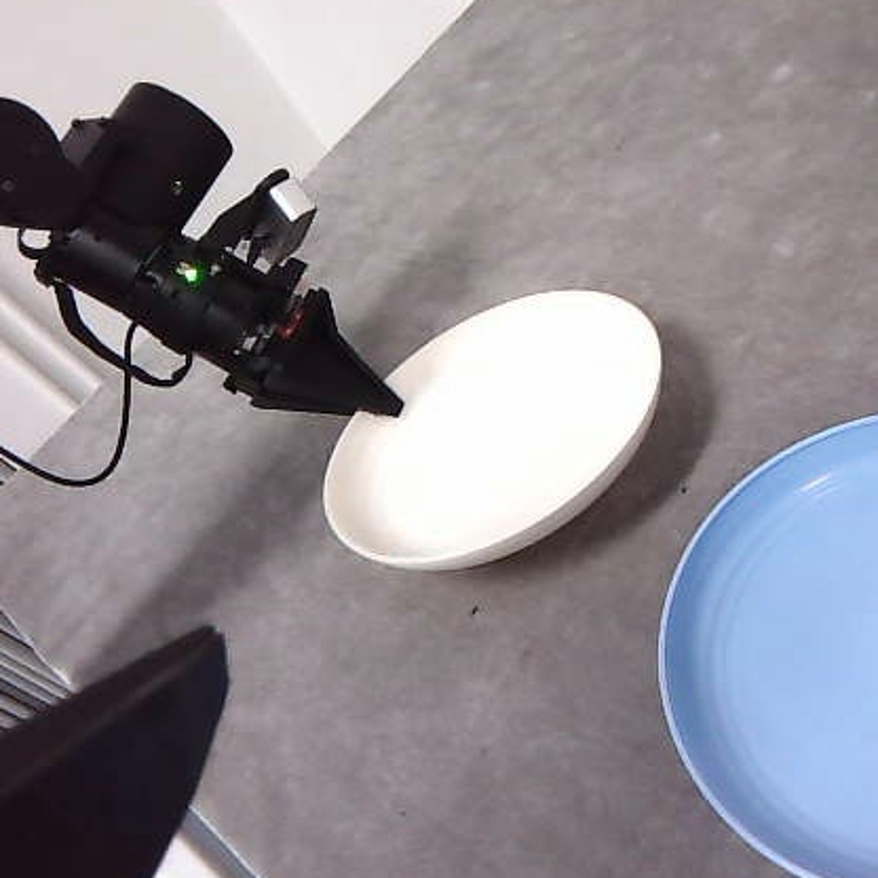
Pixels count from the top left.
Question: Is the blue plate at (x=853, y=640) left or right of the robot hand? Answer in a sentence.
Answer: It's right for the blue plate at (x=853, y=640).

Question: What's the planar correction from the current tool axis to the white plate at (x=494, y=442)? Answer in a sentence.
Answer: It's 0.044 m left and 0.128 m down.

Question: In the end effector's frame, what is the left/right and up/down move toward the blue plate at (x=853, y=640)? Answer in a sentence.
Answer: It's 0.110 m right and 0.144 m down in the gripper's frame.

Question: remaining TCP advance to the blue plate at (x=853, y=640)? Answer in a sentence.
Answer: The blue plate at (x=853, y=640) is 0.217 m ahead.

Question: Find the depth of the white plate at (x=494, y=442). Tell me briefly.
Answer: Maybe 0.530 m.

